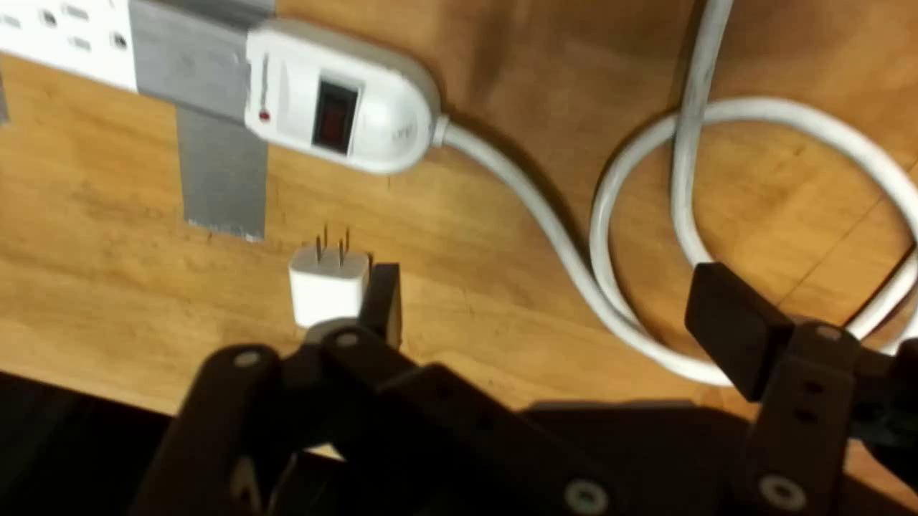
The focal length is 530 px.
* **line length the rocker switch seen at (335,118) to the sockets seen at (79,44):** 0.112 metres.
